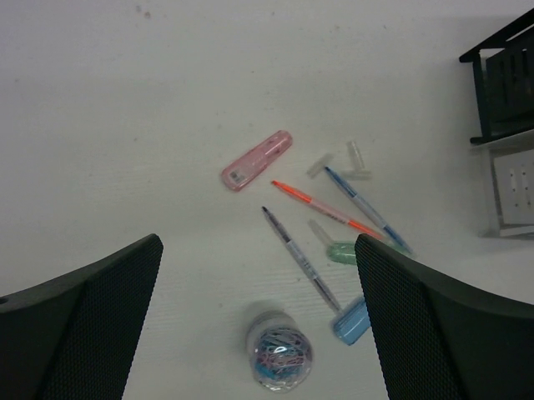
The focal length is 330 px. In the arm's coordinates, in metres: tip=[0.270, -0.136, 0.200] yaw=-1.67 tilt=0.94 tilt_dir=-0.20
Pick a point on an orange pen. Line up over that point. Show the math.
Orange pen: at (319, 206)
Where the gripper would land: (234, 243)
Error right in the image ≈ 0.089 m
Error up in the image ≈ 0.040 m
Image right, in the arm's axes = (cos(yaw), sin(yaw)) = (cos(-1.67), sin(-1.67)) = (-0.099, -0.995)
Image up, in the arm's axes = (-sin(yaw), cos(yaw)) = (0.995, -0.099)
Move = error right * image right + error up * image up = 0.089 * (-0.099, -0.995) + 0.040 * (0.995, -0.099) = (0.031, -0.093) m
Target = tip + move = (0.270, -0.136) + (0.031, -0.093) = (0.301, -0.229) m
Length of the move = sqrt(0.031^2 + (-0.093)^2) = 0.098 m
Lined up before the move (within 0.02 m)? 0.098 >= 0.02, so no
